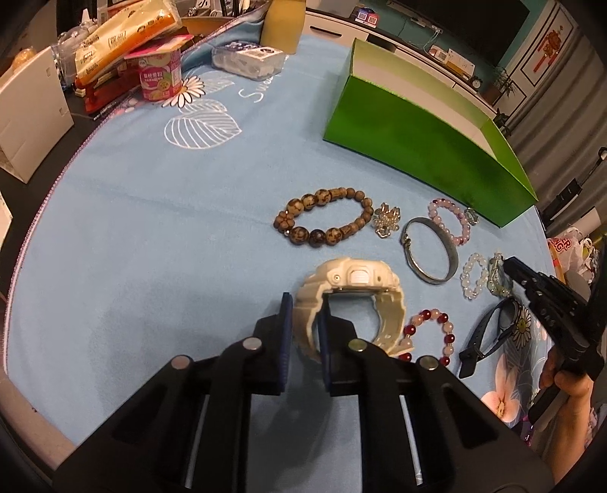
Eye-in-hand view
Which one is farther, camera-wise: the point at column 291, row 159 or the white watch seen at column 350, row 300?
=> The point at column 291, row 159
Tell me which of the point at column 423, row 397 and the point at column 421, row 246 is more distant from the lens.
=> The point at column 421, row 246
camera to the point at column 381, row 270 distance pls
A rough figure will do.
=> 11 cm
